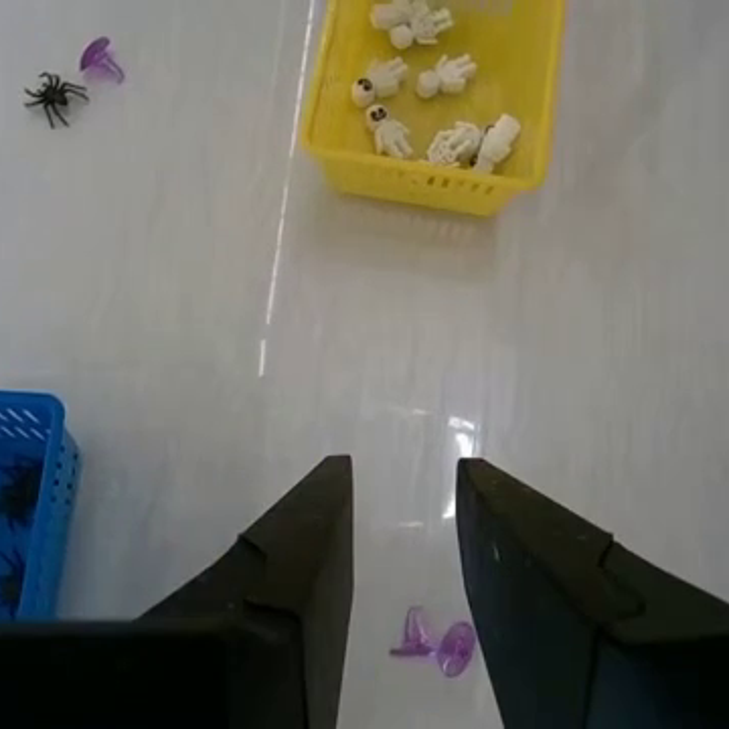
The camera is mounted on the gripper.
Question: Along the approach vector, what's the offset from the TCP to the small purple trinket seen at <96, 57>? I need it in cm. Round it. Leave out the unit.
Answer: 31

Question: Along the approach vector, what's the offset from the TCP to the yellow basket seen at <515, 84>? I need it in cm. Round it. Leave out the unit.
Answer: 29

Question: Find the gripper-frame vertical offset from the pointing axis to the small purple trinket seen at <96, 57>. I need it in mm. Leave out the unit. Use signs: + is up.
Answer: 96

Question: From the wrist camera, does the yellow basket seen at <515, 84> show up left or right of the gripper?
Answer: right

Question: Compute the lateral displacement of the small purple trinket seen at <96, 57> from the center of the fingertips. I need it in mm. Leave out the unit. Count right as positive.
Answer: -153

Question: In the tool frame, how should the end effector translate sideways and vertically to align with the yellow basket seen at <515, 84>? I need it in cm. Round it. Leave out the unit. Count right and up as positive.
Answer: (8, 8)

